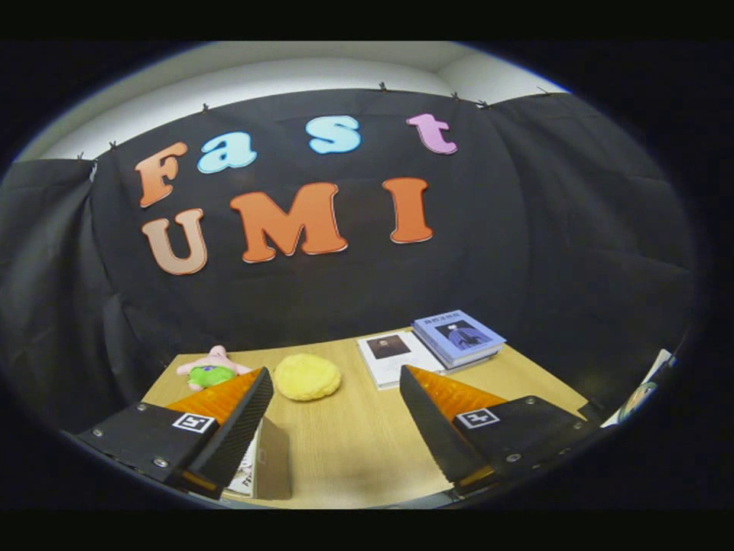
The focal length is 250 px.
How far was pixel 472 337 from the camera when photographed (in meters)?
0.613

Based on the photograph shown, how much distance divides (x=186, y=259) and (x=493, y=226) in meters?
1.213

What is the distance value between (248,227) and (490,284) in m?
0.986

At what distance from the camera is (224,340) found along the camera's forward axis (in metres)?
0.837

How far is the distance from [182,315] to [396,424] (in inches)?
34.51

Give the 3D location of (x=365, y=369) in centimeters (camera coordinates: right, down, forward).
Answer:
(0.0, 29.2, 64.1)

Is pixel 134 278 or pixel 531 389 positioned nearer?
pixel 531 389

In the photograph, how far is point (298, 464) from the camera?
12.51 inches

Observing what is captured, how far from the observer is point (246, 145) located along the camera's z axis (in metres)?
0.686

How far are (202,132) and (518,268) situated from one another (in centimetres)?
145.8

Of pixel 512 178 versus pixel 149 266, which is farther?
pixel 512 178

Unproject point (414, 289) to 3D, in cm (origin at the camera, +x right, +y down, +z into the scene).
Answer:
(18.3, 6.0, 94.0)

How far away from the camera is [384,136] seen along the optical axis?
2.556ft

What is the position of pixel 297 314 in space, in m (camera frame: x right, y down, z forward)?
(-0.251, 0.163, 0.868)

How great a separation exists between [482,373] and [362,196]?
0.720 metres

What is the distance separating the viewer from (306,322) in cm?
88.2

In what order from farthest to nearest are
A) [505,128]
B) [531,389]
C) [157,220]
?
[505,128] > [157,220] > [531,389]

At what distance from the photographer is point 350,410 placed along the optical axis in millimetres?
483

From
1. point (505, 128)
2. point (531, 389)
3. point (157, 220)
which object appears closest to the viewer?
point (531, 389)

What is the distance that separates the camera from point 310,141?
732 millimetres

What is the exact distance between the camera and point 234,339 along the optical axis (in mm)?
845

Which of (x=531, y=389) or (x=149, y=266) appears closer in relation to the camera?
(x=531, y=389)

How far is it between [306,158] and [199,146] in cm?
40.9
